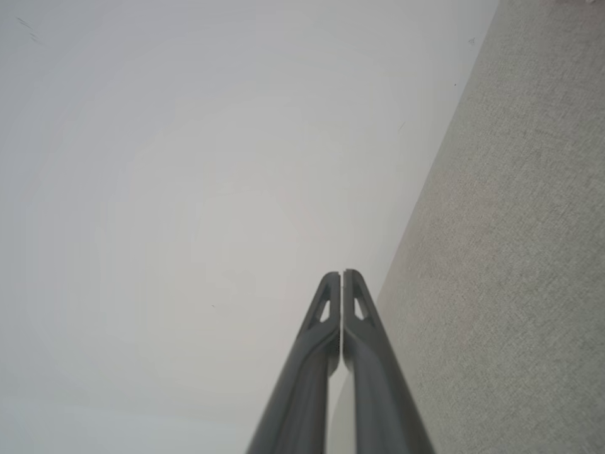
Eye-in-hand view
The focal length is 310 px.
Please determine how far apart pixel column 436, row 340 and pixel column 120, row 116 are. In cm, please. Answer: About 60.5 cm
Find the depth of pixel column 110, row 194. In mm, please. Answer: About 629 mm
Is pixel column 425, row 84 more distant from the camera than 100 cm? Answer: No
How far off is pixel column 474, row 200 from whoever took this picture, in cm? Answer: About 25.6 cm
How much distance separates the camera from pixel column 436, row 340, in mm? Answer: About 261 mm
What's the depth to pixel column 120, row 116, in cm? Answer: About 57.7 cm
